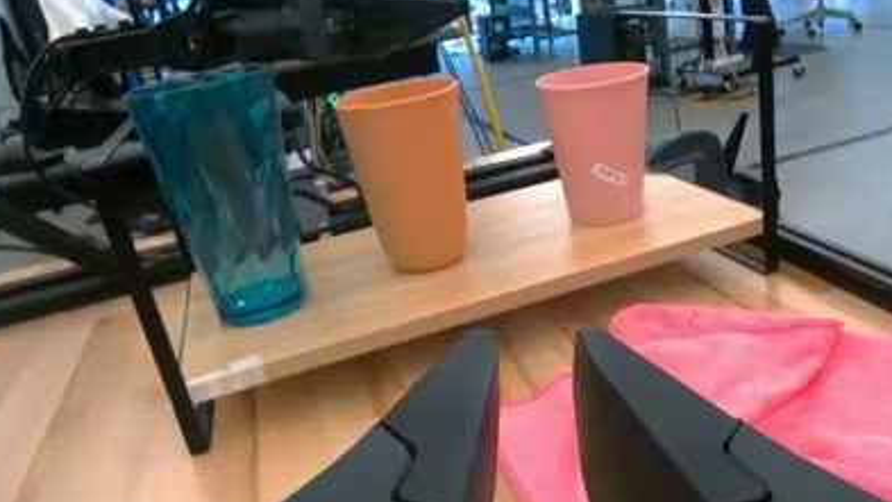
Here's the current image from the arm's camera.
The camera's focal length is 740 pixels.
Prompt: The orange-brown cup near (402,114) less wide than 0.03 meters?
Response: no

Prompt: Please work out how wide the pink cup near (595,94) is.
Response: 0.064 meters

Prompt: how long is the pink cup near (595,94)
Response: 0.120 meters

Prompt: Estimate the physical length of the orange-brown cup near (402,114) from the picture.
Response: 0.139 meters

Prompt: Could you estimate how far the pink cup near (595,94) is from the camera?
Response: 0.512 meters

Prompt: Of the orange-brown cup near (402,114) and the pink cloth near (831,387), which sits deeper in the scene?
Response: the orange-brown cup

